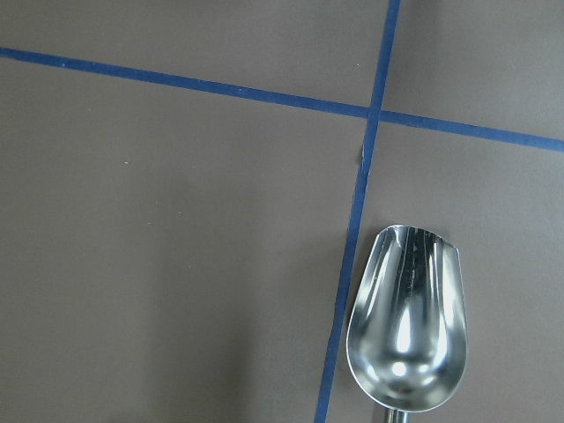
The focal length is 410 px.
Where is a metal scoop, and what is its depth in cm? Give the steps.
Pixel: (405, 322)
Endpoints: (348, 323), (465, 323)
Apparent span = 465 − 348 = 117 px
Real span ≈ 9.9 cm
Distance from the camera = focal length × real span ÷ apparent span = 410 × 9.9 ÷ 117 = 34.7 cm
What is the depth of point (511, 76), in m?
0.363
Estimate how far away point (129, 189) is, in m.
0.371
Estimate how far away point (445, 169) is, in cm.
36.4
